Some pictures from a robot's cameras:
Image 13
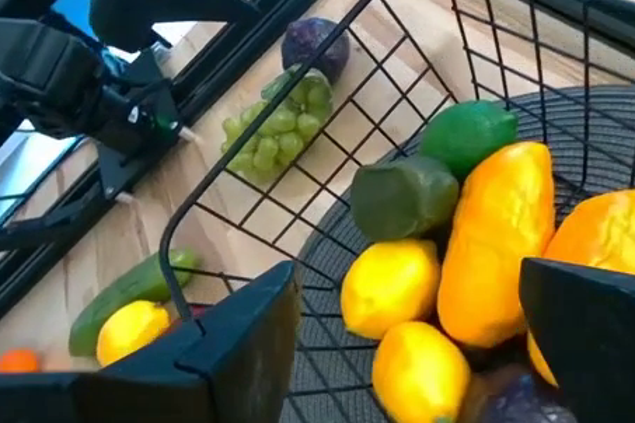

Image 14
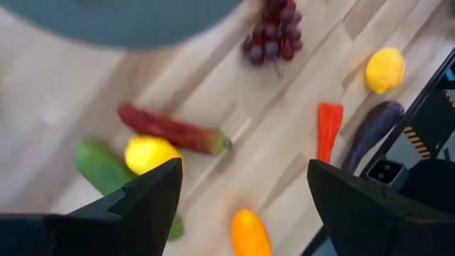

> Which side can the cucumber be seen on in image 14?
Left.
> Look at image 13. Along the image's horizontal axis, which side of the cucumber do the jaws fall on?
Right.
